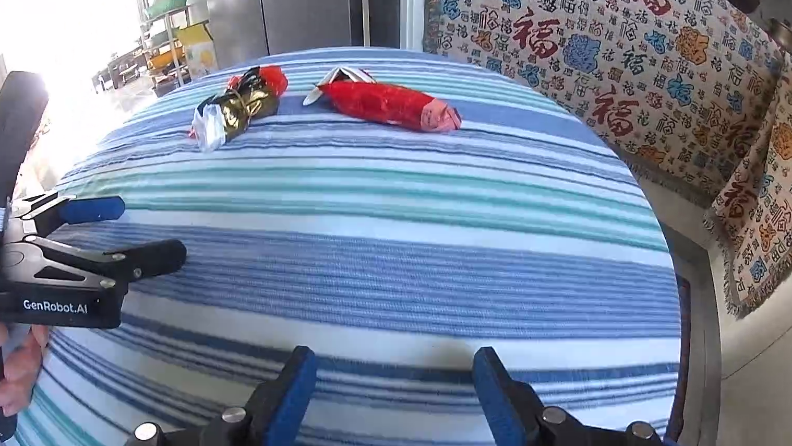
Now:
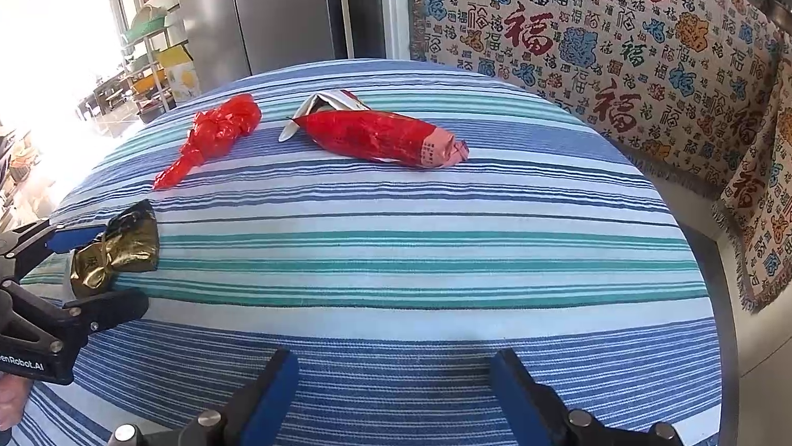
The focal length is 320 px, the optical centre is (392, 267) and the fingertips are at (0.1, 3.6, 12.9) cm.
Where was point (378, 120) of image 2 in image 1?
[388, 90]
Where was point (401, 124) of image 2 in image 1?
[406, 94]
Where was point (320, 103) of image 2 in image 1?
[341, 76]
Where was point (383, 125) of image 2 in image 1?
[391, 94]
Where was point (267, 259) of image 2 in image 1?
[290, 184]
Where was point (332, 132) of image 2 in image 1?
[349, 98]
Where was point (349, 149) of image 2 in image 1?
[363, 112]
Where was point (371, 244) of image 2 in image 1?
[374, 178]
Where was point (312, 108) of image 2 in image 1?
[334, 78]
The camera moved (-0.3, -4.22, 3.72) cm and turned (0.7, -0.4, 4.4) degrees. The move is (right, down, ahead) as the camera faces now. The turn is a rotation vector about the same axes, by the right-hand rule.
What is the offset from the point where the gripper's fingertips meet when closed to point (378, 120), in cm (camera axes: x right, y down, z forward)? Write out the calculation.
Match in image 1: (388, 90)
Lens distortion: too large to triangulate
Estimated depth ~ 19.4 cm
Right of the camera ~ -0.9 cm
Down from the camera ~ -9.6 cm
From the fingertips = (right, down, depth) - fingertips = (-0.9, -9.6, 19.4) - (0.1, 3.6, 12.9) = (-1.0, -13.2, 6.5) cm
Between the fingers? no
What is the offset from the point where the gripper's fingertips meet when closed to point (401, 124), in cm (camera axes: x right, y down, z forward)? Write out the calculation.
Match in image 1: (406, 94)
Lens distortion: too large to triangulate
Estimated depth ~ 18.9 cm
Right of the camera ~ 0.6 cm
Down from the camera ~ -9.1 cm
From the fingertips = (right, down, depth) - fingertips = (0.6, -9.1, 18.9) - (0.1, 3.6, 12.9) = (0.5, -12.7, 6.0) cm
Between the fingers? no
